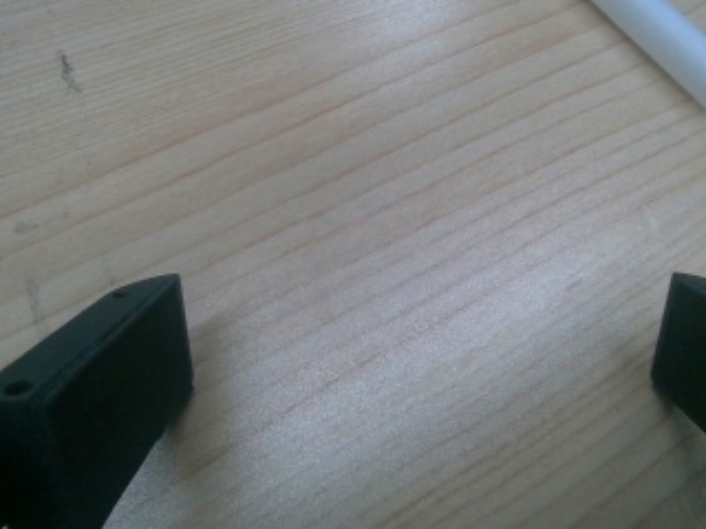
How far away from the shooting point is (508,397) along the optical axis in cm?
9.6

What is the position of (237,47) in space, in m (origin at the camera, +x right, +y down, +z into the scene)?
(-0.034, -0.063, 0.139)

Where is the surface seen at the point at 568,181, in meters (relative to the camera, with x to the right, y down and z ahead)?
(0.054, -0.021, 0.117)

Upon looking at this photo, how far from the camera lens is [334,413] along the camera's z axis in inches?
3.76

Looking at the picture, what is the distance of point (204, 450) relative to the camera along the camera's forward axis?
0.306 ft

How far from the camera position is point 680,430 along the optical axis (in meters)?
0.09

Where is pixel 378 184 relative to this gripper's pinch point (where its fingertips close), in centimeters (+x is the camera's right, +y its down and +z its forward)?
(-0.8, -2.6, 0.6)

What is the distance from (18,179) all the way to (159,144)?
0.04m

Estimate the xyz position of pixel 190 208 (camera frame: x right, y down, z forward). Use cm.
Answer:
(-3.9, -1.4, 11.6)

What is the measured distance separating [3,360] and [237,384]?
50 millimetres

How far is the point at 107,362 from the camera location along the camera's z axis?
64 mm

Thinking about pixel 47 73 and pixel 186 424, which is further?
pixel 47 73

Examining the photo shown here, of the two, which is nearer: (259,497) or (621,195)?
(259,497)

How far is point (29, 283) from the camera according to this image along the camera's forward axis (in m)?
0.11

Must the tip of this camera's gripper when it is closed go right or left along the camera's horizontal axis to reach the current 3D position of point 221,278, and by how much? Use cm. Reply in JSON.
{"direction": "left", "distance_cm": 4.4}

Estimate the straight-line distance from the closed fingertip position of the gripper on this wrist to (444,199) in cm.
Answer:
2.4

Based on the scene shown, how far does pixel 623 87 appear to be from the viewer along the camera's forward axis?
0.427ft

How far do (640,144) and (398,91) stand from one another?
0.215 ft

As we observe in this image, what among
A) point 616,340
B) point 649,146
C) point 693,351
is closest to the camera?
point 693,351

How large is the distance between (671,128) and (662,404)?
75 millimetres

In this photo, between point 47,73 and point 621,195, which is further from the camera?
point 47,73

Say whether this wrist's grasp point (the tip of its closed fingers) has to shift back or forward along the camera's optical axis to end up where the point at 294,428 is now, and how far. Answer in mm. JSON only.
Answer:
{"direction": "back", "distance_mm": 18}

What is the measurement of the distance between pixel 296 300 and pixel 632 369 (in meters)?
0.07

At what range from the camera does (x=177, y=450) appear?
9.4 centimetres

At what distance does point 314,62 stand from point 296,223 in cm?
5.3

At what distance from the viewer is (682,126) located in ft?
0.41

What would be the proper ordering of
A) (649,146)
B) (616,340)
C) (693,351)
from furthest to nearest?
(649,146) → (616,340) → (693,351)
